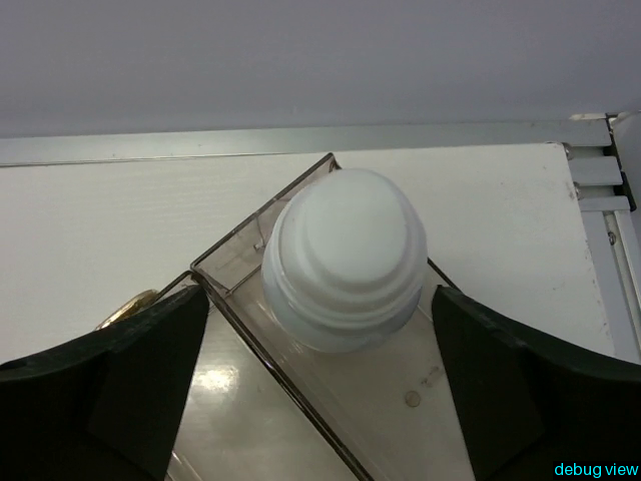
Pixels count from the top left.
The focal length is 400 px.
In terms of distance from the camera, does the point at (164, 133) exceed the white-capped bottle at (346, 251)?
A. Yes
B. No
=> A
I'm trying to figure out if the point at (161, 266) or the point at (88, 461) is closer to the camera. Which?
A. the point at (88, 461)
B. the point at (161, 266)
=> A
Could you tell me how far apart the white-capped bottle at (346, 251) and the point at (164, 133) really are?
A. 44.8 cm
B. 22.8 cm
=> B
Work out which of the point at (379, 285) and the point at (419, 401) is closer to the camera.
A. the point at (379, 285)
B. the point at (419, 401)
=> A
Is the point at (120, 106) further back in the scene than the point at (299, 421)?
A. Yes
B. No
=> A
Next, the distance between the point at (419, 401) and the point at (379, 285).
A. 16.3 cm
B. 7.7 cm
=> A
